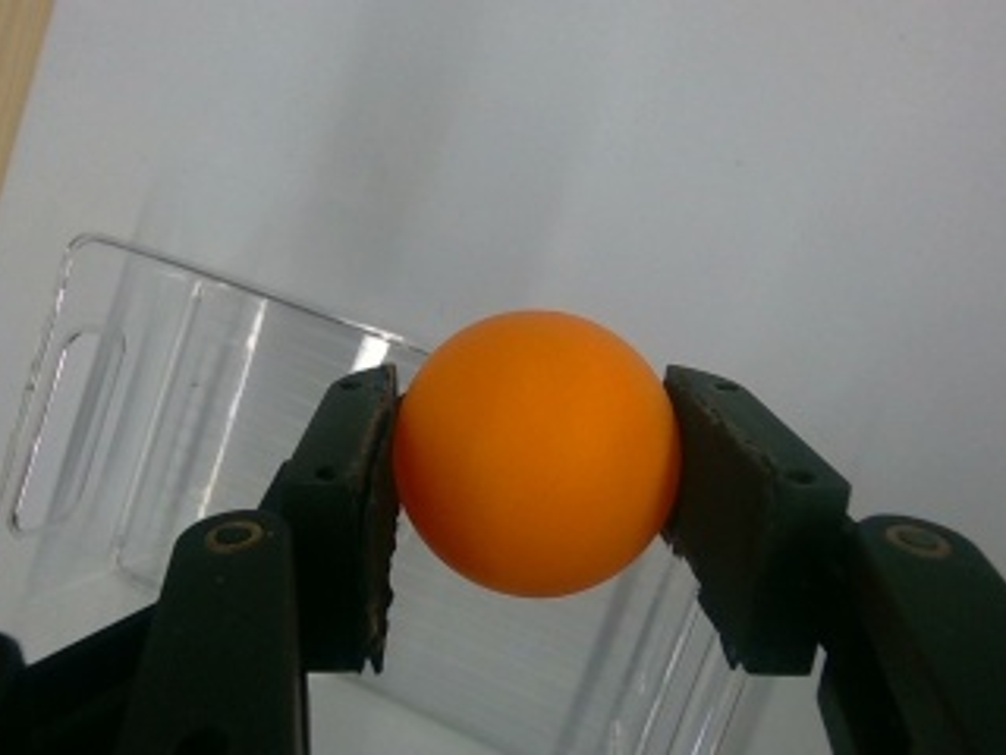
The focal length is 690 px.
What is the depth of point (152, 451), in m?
0.331
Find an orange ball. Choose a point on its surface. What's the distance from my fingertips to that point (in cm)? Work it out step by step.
Where the fingertips would meet: at (529, 423), depth ≈ 11.4 cm
Orange ball: at (532, 435), depth ≈ 7.7 cm
Forward = object depth - fingertip depth = 7.7 - 11.4 = -3.7 cm
Right of the fingertips ≈ -0.3 cm
Down from the fingertips ≈ -0.1 cm
Distance = √(forward² + right² + down²) = √((-3.7)² + (-0.3)² + (-0.1)²) = 3.7 cm
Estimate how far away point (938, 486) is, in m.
0.256
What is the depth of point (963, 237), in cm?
25.4
